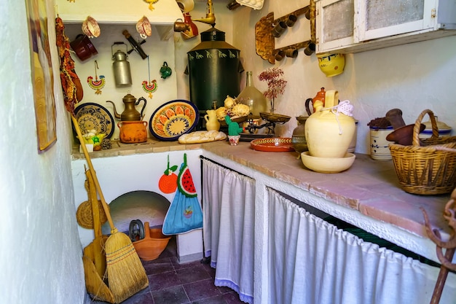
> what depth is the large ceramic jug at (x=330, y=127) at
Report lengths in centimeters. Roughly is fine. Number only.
188
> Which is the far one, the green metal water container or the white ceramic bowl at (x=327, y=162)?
green metal water container
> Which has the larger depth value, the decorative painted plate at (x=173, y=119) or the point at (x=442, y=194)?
decorative painted plate at (x=173, y=119)
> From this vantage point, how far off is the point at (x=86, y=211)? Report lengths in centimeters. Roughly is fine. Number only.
259
